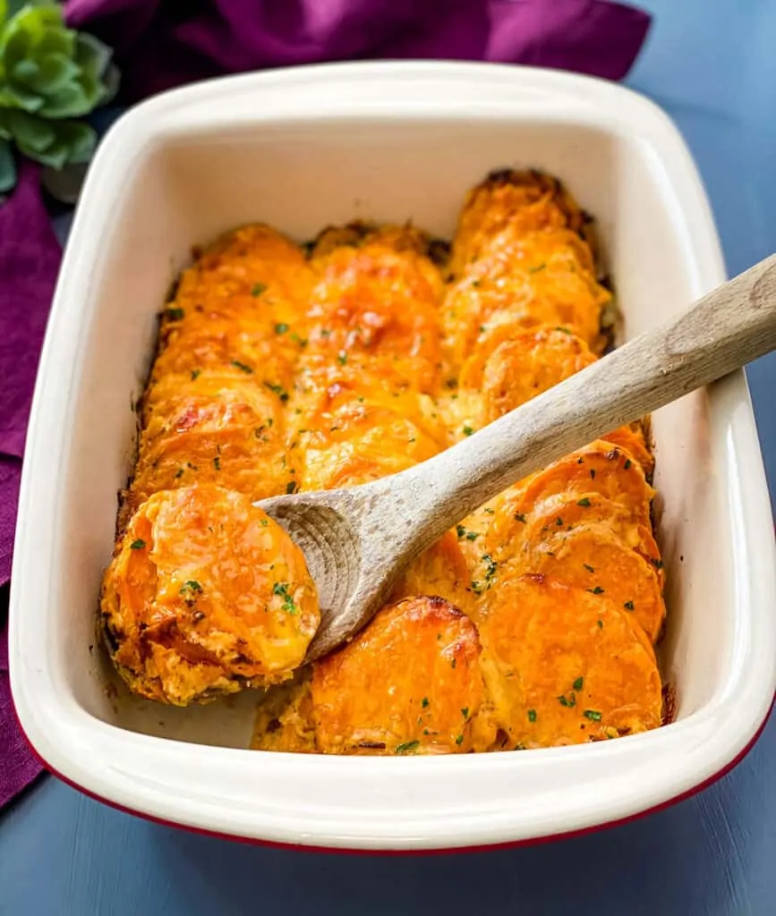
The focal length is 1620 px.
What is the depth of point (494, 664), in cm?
46.3
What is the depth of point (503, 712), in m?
0.46
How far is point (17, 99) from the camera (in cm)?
60.6
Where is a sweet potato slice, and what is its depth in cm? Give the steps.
Position in the image: (205, 597)
Opposite edges: (191, 701), (222, 489)
Apparent size = sqrt((222 - 191)**2 + (701 - 489)**2) = 214 px
Real size ~ 6.1 cm
Distance = focal length * real size / apparent size = 1620 * 6.1 / 214 = 46.2 cm
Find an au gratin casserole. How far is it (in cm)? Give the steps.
Position in the image: (371, 414)
Opposite edges: (320, 235), (463, 749)
Apparent size = sqrt((463 - 320)**2 + (749 - 235)**2) = 534 px
Real size ~ 16.3 cm
Distance = focal length * real size / apparent size = 1620 * 16.3 / 534 = 49.4 cm
